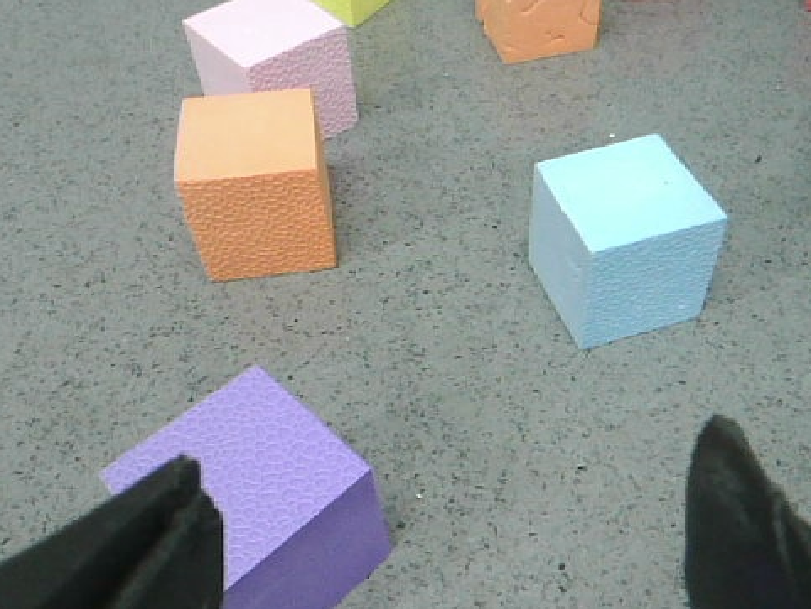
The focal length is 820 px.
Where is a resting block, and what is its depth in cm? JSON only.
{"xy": [626, 228], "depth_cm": 32.2}
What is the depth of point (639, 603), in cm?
28.5
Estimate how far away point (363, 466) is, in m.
0.25
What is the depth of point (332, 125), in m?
0.45
